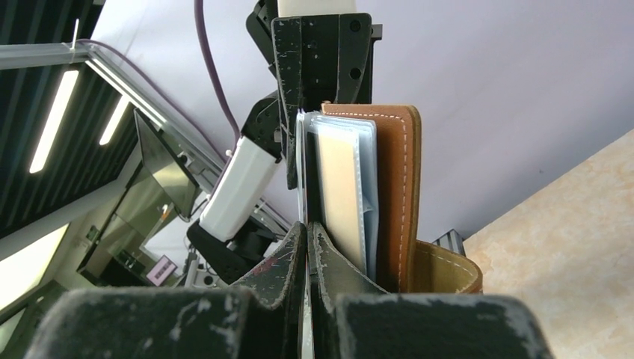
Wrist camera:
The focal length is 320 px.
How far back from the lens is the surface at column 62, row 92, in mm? Depth: 2637 millimeters.
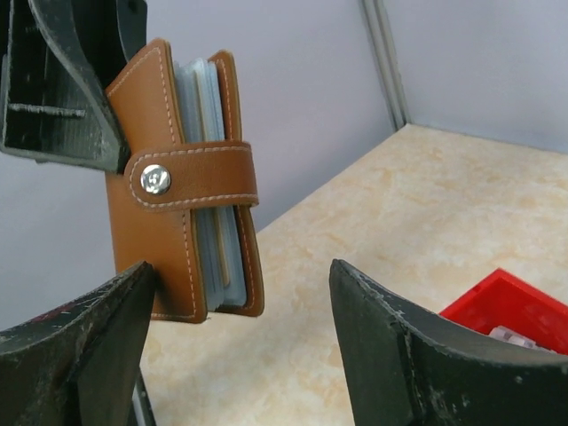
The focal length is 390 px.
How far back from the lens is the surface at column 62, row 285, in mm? Depth: 640 millimeters.
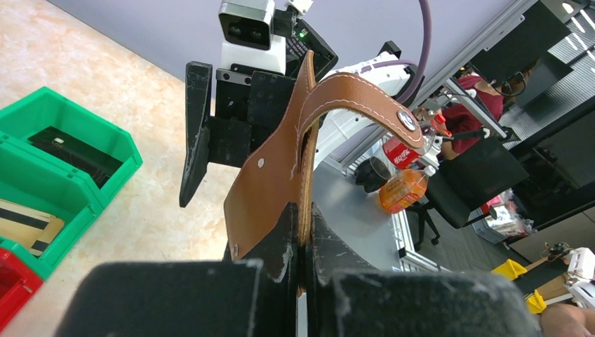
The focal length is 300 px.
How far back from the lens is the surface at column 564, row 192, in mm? Depth: 3941 millimeters.
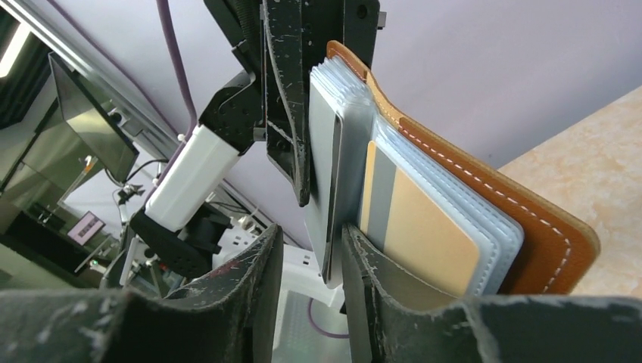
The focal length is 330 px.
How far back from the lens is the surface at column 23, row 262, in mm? Depth: 3947 millimeters.
